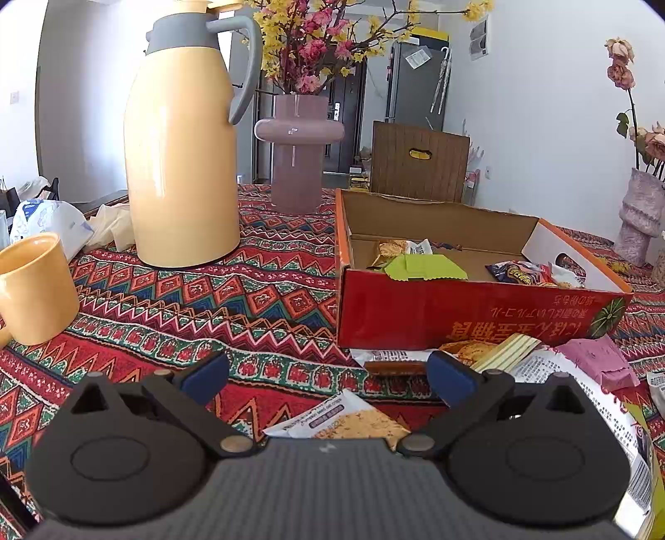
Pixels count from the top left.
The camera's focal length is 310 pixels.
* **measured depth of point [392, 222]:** 0.411 meters.
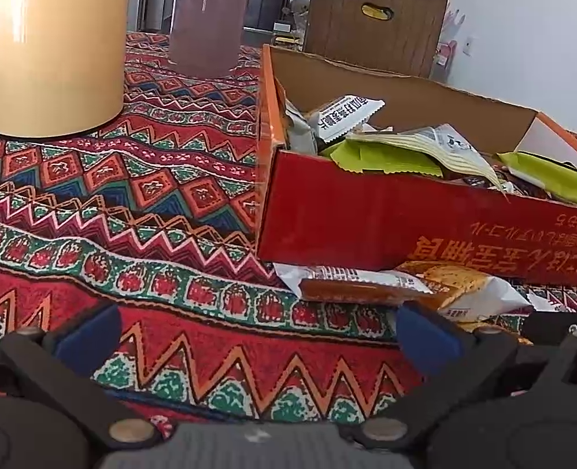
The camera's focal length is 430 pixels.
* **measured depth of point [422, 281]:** 0.190 meters.
